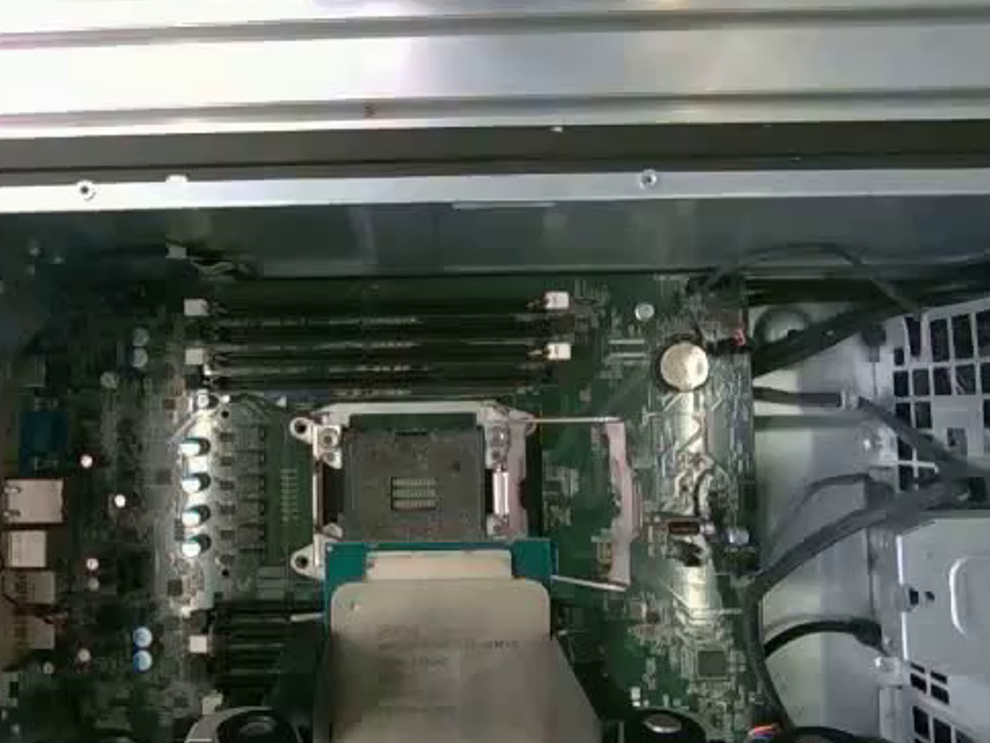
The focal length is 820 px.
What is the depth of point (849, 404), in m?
0.348
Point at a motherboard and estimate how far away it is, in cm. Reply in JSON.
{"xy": [223, 426], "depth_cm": 34.2}
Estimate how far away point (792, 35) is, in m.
0.370
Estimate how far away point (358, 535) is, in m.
0.334
